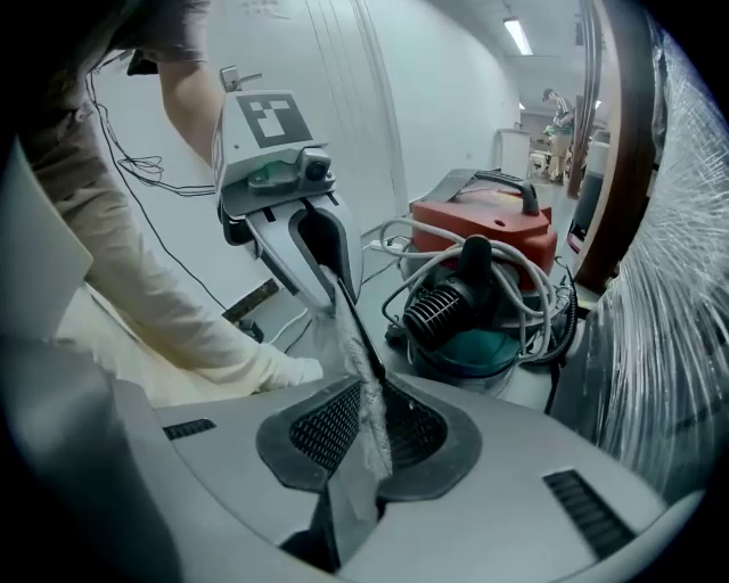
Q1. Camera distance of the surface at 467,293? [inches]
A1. Around 5.8in

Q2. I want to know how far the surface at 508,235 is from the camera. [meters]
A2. Around 0.139m

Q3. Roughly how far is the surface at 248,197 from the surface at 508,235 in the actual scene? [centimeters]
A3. Around 23.0cm

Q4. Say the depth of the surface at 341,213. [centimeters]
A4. Around 15.7cm

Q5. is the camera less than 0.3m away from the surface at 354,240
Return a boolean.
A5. True

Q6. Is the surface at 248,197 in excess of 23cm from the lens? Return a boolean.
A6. False

